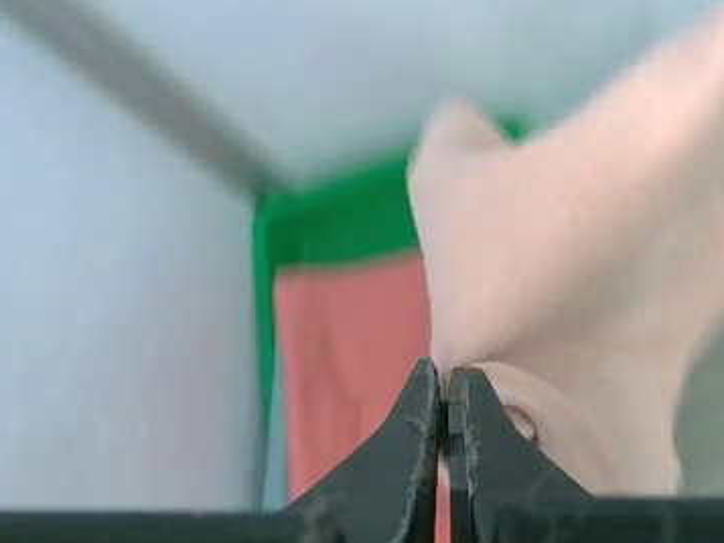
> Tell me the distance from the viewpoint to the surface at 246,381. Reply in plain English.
About 24 in from the camera.
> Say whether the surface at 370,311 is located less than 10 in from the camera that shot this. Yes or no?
No
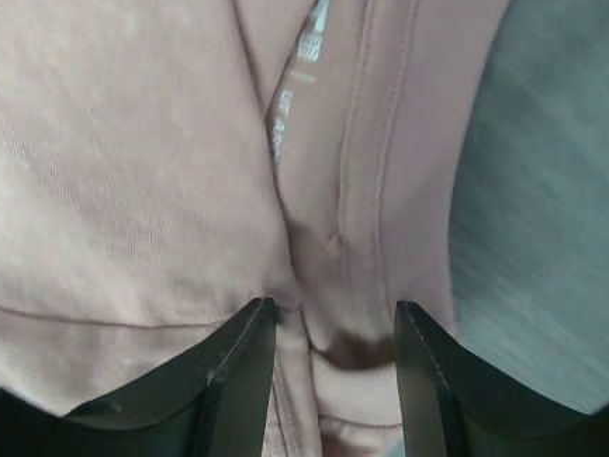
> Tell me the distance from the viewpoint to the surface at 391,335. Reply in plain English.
About 6 in from the camera.
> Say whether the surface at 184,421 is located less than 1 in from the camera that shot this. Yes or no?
No
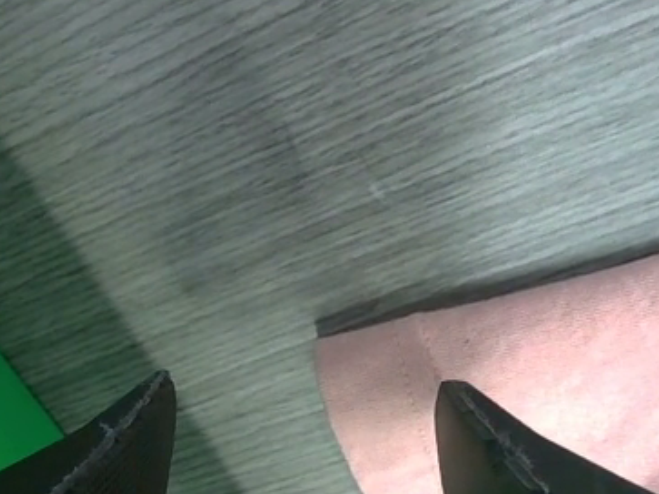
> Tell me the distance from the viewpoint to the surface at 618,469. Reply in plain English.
About 7 in from the camera.
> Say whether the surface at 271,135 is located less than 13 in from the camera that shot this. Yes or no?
Yes
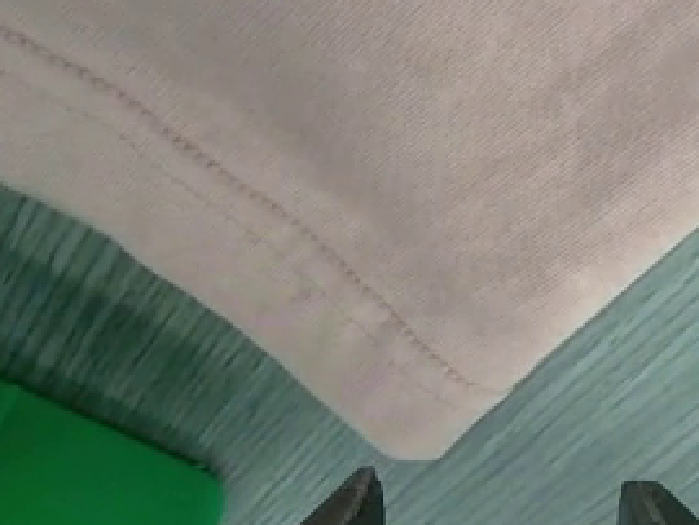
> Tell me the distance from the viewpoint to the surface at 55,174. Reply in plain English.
About 7 in from the camera.
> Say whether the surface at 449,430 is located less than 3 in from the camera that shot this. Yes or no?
No
